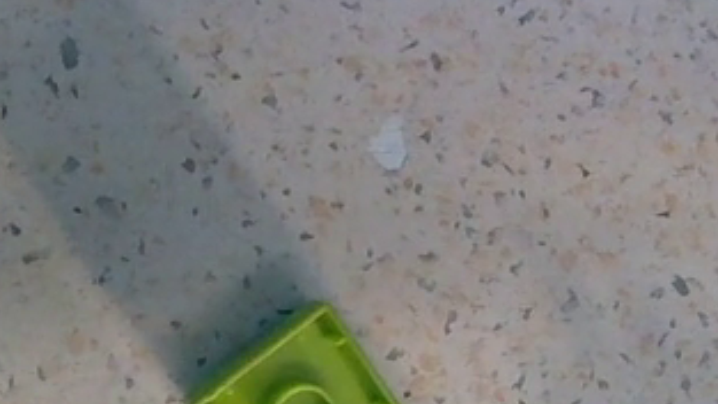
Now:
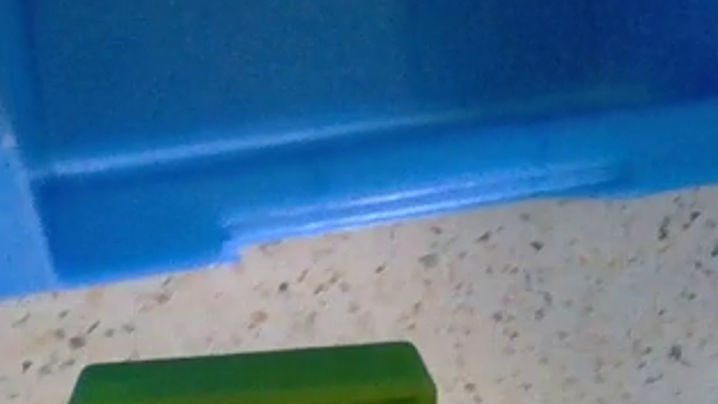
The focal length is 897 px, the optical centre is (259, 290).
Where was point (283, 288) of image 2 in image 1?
out of view
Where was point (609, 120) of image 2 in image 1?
out of view
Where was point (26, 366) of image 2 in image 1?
out of view
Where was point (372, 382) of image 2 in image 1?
moved
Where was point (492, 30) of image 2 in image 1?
out of view
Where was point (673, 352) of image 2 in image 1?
out of view
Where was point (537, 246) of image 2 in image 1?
out of view
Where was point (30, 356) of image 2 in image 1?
out of view
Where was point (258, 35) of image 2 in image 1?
out of view
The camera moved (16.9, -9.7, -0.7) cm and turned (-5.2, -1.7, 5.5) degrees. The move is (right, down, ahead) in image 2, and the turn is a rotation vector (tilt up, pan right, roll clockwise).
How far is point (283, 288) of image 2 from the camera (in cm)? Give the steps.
Match in image 1: out of view, so can't triangulate
Depth: about 20.3 cm
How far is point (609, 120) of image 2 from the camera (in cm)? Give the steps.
Match in image 1: out of view, so can't triangulate
Depth: about 15.4 cm
